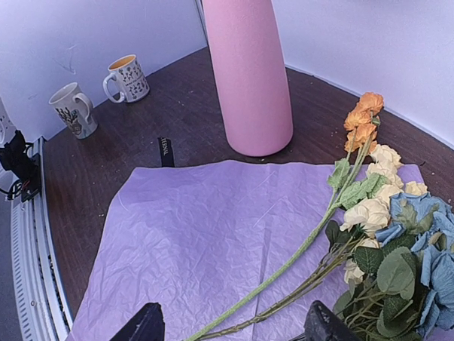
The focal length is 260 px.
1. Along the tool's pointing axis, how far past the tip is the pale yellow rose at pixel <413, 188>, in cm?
20.2 cm or so.
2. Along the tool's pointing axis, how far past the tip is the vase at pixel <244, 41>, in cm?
27.0 cm or so.
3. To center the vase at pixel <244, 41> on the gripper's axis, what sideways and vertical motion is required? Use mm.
In the gripper frame, pointing the fingers straight at the vase at pixel <244, 41> calls for a shift of 16 mm right and 129 mm up.
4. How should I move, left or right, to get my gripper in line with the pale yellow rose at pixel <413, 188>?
Right, no doubt.
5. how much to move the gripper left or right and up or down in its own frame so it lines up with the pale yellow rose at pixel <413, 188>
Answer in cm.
The gripper should go 25.6 cm right and 4.2 cm down.
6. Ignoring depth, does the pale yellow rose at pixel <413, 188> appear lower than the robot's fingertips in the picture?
No.
